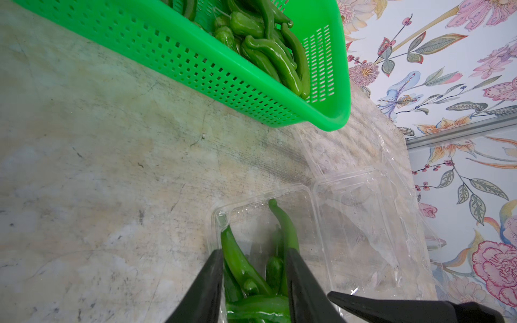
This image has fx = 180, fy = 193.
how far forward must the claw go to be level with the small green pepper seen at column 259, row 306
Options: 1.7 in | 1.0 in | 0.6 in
0.6 in
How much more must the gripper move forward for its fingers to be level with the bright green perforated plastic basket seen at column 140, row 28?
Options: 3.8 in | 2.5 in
3.8 in
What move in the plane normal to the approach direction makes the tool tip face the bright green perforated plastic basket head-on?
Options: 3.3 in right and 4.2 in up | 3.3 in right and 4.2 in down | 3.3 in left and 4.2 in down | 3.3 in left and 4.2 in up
3.3 in left and 4.2 in up
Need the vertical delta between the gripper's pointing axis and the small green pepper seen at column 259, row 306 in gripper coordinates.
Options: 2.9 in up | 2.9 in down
2.9 in down
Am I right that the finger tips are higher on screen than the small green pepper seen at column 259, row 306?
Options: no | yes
yes
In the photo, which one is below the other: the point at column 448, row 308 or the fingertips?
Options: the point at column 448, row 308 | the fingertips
the point at column 448, row 308
